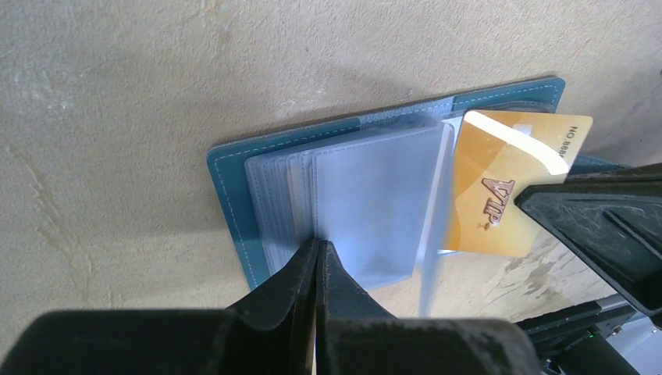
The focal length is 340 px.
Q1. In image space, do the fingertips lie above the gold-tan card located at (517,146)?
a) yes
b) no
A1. b

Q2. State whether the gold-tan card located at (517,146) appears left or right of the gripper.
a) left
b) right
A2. b

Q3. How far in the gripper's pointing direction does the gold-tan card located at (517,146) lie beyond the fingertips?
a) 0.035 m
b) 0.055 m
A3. a

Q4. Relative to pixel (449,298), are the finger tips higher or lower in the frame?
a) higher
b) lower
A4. a

